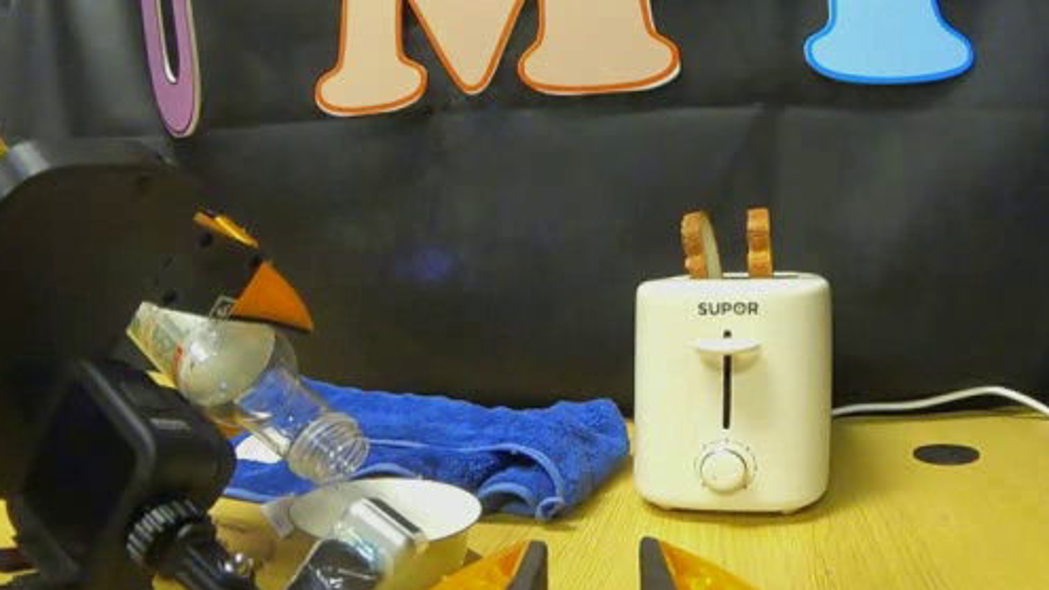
Which way along the image's horizontal axis does the white toaster need to go to meet the blue towel at (538, 455)? Reply with left or right.

left

I'm curious, is the white toaster wider than 20 cm?

no

Up or down in the image: which way must the blue towel at (538, 455) move to reach the white toaster?

up

